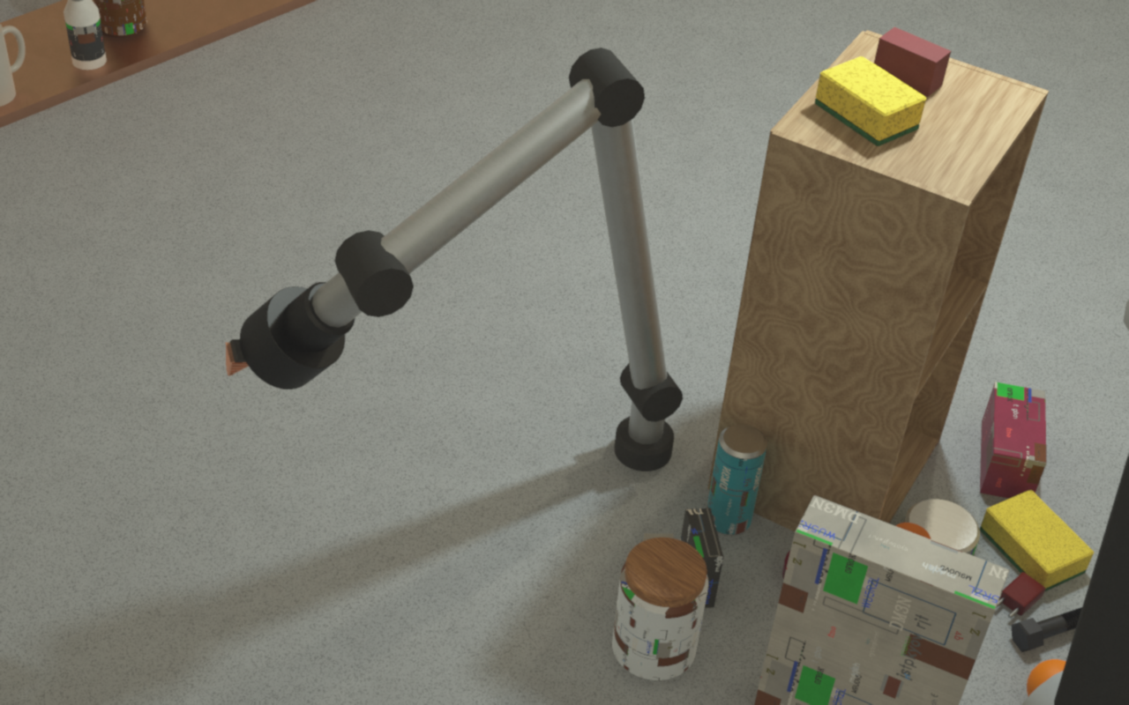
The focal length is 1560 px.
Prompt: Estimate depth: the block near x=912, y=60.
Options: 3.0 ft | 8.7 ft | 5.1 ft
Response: 5.1 ft

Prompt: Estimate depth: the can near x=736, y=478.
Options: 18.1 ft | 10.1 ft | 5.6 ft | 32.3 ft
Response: 5.6 ft

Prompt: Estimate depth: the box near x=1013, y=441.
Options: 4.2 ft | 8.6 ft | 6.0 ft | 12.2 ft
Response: 6.0 ft

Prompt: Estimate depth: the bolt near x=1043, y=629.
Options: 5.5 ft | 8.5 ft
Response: 5.5 ft

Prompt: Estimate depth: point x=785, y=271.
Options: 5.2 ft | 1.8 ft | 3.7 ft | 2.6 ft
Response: 5.2 ft

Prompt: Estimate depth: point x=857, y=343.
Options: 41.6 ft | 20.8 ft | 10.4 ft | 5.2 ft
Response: 5.2 ft

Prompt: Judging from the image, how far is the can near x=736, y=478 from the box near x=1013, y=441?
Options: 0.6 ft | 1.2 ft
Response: 1.2 ft

